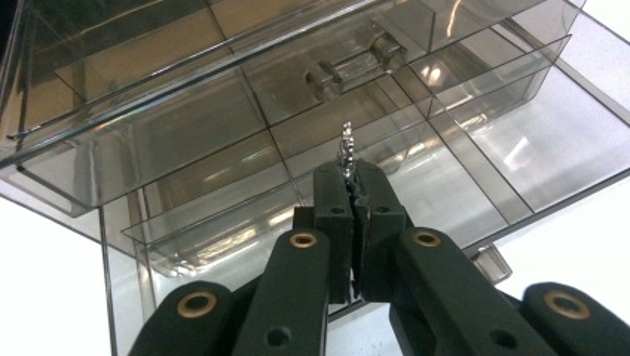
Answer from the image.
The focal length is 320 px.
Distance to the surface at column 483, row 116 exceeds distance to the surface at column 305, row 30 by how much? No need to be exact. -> The distance from the camera to the surface at column 483, row 116 exceeds that to the surface at column 305, row 30 by 0.09 metres.
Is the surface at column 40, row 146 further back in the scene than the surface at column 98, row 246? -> No.
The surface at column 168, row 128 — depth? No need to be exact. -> The surface at column 168, row 128 has a depth from the camera of 0.10 metres.
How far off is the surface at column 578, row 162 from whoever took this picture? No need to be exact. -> The surface at column 578, row 162 appears at a camera distance of 0.17 metres.
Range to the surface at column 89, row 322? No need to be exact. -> The camera is separated from the surface at column 89, row 322 by 0.17 metres.
